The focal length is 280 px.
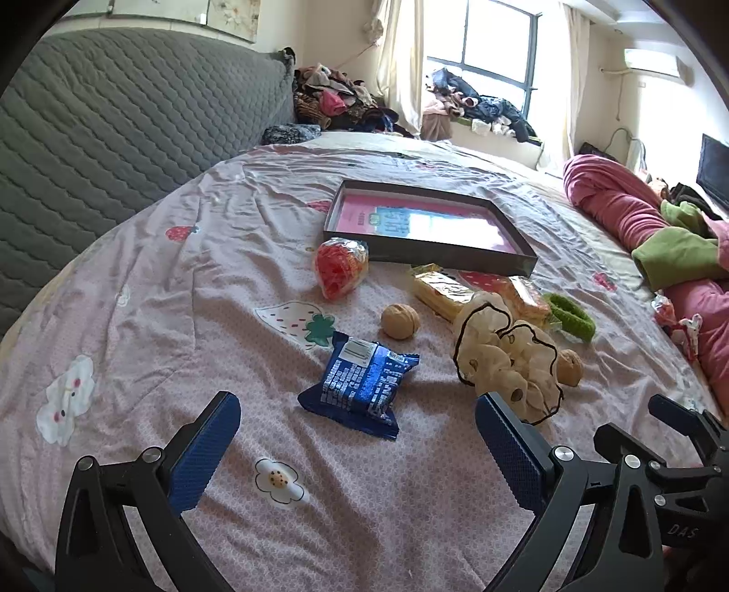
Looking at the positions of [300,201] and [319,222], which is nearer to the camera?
[319,222]

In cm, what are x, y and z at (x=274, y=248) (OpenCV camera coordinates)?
(-11.1, -8.2, 34.5)

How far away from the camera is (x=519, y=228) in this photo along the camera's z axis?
47.0 centimetres

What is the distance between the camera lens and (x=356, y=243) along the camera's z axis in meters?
0.279

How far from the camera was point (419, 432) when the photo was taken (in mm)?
173

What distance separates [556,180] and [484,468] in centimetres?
180.9

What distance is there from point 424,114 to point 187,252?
104.19 inches

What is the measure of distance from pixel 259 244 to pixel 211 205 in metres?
0.214

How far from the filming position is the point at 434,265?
12.06 inches

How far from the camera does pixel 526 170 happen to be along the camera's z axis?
4.116ft

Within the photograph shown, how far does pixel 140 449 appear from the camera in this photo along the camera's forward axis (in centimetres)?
13.1

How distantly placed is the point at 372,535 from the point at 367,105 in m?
2.172

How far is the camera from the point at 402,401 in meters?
0.195

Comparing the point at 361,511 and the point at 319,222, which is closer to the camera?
the point at 361,511

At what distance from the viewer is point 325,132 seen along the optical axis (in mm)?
1461

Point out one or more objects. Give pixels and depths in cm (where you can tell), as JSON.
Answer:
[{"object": "green scrunchie", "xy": [572, 316], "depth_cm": 23.8}, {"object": "shallow dark box", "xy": [456, 257], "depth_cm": 34.6}, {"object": "grey quilted headboard", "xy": [114, 127]}, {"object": "cream scrunchie", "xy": [506, 355], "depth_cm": 16.2}, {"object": "blue snack pack", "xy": [360, 383], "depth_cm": 18.4}, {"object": "red snack bag", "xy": [340, 266], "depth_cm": 25.7}]

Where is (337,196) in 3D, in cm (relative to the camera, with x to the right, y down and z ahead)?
(-3.8, -19.6, 45.1)

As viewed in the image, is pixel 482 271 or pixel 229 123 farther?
pixel 229 123
